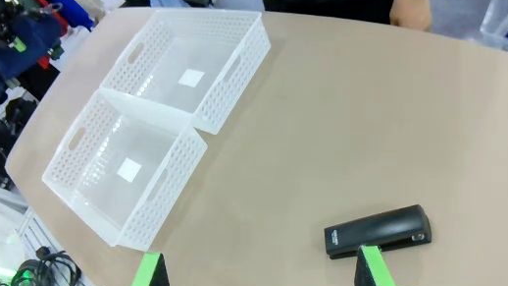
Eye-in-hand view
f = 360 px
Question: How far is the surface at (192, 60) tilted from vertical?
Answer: 90°

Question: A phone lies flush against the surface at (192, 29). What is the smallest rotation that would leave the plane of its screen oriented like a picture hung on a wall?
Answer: 11°

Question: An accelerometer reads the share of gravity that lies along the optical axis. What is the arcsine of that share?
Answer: 51°

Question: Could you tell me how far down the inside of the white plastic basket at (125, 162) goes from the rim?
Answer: 7.2 centimeters

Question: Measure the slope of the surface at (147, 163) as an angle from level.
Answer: 1°

